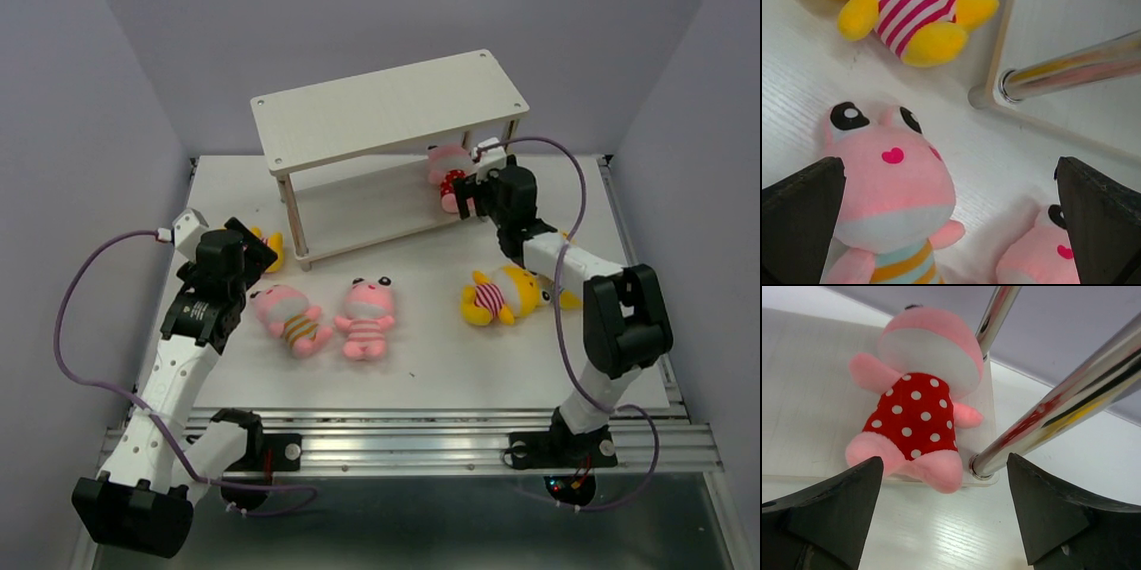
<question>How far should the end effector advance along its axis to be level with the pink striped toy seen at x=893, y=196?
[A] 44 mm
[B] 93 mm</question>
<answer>[A]</answer>
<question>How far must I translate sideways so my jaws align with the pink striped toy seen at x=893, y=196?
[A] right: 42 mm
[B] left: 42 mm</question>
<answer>[B]</answer>
